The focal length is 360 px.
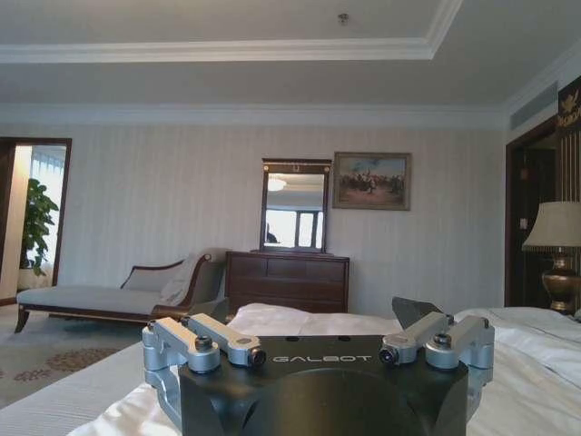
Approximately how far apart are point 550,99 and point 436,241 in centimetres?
154.6

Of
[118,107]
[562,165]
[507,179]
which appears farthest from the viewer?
[118,107]

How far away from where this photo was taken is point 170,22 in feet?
8.91

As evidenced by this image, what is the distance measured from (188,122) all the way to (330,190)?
1.78m

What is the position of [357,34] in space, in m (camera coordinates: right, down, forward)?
(0.511, -1.459, 2.764)

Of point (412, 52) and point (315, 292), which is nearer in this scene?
point (412, 52)

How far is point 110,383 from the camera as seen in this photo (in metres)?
1.20

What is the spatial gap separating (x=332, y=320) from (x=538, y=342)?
73.8 cm

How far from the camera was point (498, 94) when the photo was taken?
11.003 ft

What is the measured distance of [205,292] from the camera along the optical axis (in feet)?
11.10

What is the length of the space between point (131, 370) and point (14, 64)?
339.0 centimetres

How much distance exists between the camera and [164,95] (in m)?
3.77

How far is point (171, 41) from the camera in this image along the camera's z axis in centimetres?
297.9

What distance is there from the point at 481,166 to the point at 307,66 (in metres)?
2.05

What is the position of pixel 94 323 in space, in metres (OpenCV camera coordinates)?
(-2.071, 1.067, 3.740)

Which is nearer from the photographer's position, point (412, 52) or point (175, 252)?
point (412, 52)

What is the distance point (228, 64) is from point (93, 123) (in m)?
2.08

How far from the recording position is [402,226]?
3684 mm

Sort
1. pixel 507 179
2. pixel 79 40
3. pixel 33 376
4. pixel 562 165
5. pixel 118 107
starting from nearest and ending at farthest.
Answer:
pixel 33 376
pixel 562 165
pixel 79 40
pixel 507 179
pixel 118 107

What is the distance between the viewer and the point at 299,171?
3.80m

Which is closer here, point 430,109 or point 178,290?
point 178,290

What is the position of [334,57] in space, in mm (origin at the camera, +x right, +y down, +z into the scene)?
(348, -1331, 2875)

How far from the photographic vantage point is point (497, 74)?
3.02 metres
